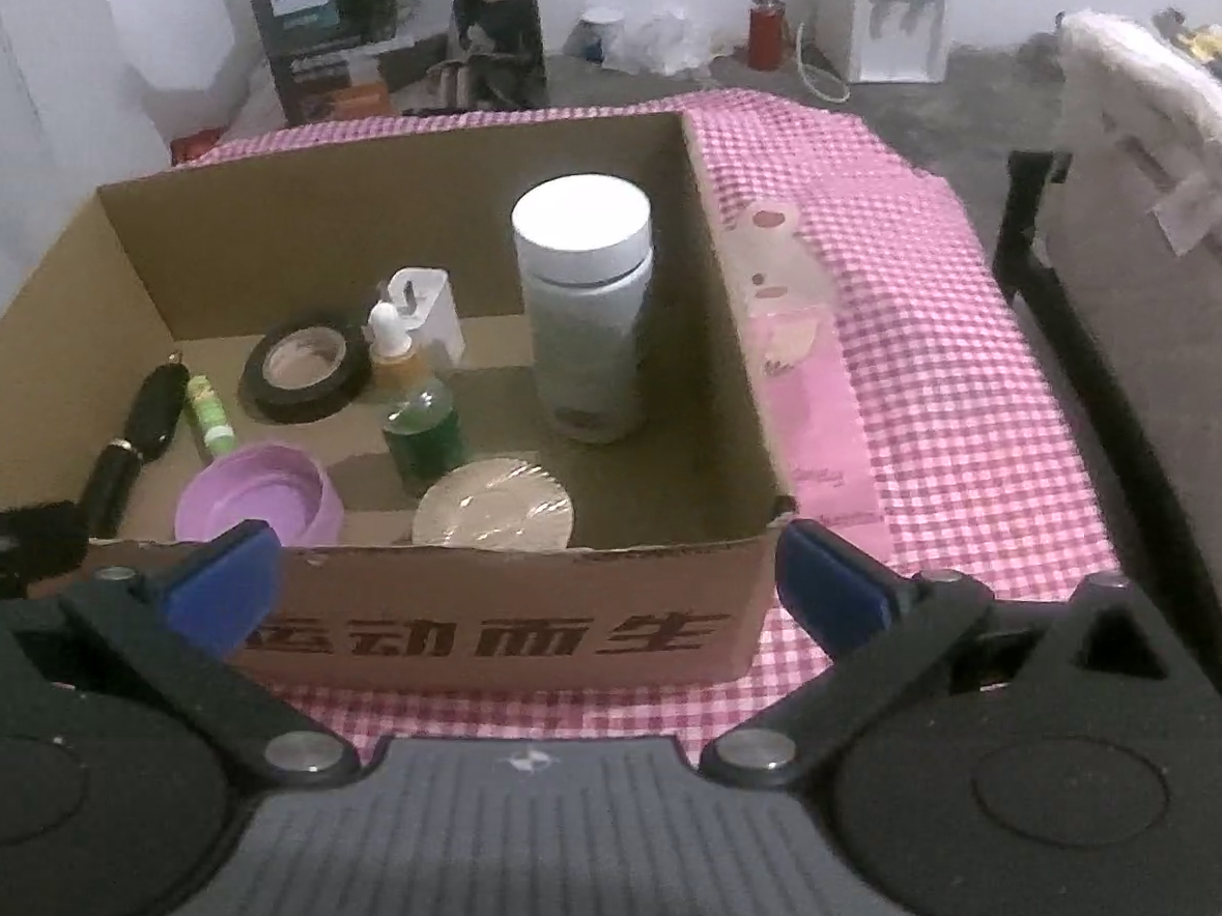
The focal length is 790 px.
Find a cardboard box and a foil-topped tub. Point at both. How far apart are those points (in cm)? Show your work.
Cardboard box: at (517, 633), depth: about 22.8 cm
Foil-topped tub: at (492, 504), depth: about 28.0 cm
Offset across the image: about 3.2 cm
Depth offset = 28.0 - 22.8 = 5.2 cm
Straight-line distance = sqrt(offset across the image^2 + depth offset^2) = sqrt(3.2^2 + 5.2^2) = 6.1 cm
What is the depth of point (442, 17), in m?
1.118
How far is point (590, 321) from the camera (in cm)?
30.2
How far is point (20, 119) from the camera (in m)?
1.173
